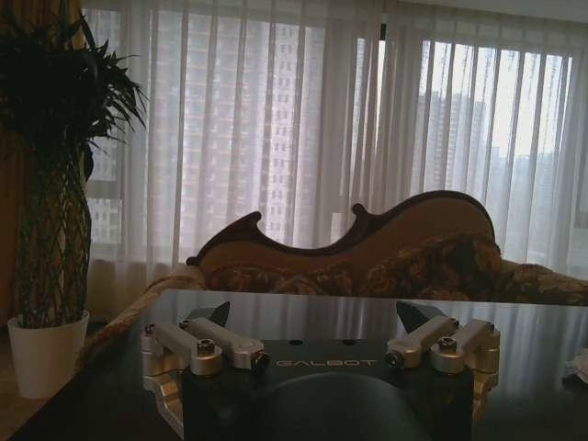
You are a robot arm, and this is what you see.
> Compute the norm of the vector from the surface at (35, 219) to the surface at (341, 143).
around 1.83 m
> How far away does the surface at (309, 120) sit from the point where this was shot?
around 2.49 m
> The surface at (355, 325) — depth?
around 0.56 m
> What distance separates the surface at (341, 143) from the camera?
around 2.52 m
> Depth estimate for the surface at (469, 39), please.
around 2.58 m
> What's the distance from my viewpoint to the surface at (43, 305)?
around 1.66 m
